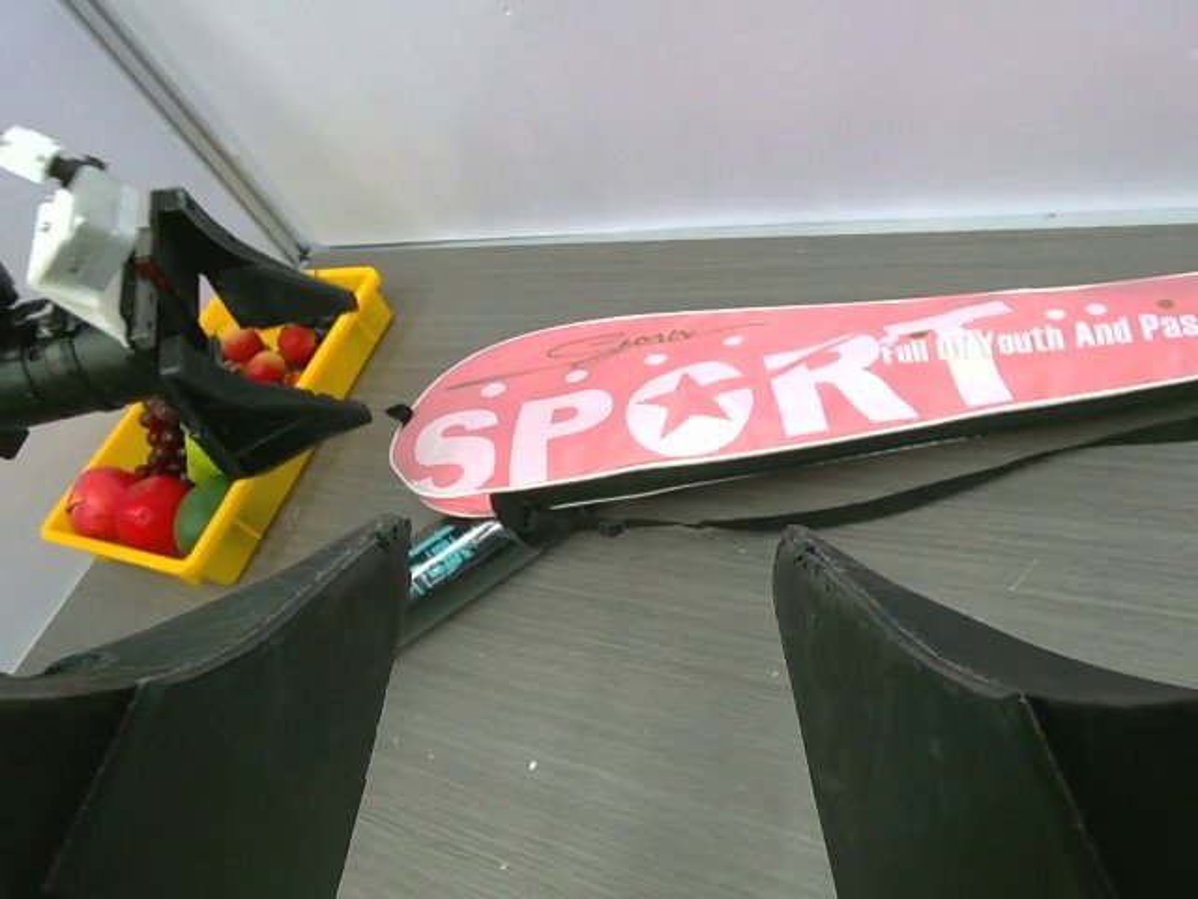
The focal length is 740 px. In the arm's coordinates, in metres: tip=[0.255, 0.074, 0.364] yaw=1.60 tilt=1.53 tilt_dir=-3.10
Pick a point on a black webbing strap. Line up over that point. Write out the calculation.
Black webbing strap: at (526, 519)
Spot straight below the gripper: (811, 840)
Error right in the picture ≈ -0.164 m
Error up in the picture ≈ 0.213 m
Picture right, in the arm's axes = (cos(yaw), sin(yaw)) = (cos(1.60), sin(1.60)) = (-0.029, 1.000)
Picture up, in the arm's axes = (-sin(yaw), cos(yaw)) = (-1.000, -0.029)
Move = error right * picture right + error up * picture up = -0.164 * (-0.029, 1.000) + 0.213 * (-1.000, -0.029) = (-0.208, -0.170) m
Target = tip + move = (0.255, 0.074) + (-0.208, -0.170) = (0.047, -0.096) m
Distance to move = sqrt((-0.208)^2 + (-0.170)^2) = 0.269 m
Already lined up (within 0.02 m)? 0.269 >= 0.02, so no
